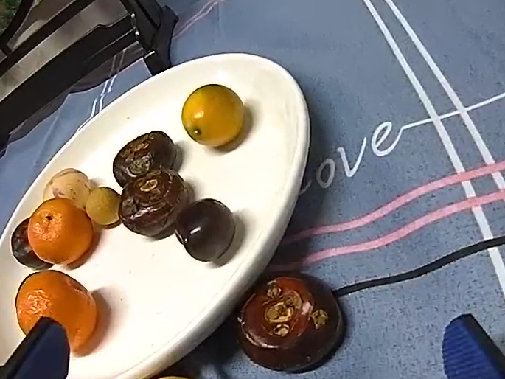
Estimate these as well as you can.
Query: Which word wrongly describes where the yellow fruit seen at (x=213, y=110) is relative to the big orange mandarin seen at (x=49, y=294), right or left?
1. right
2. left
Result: 2.
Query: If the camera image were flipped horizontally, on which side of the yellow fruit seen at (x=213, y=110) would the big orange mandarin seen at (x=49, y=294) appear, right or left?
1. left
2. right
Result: 2.
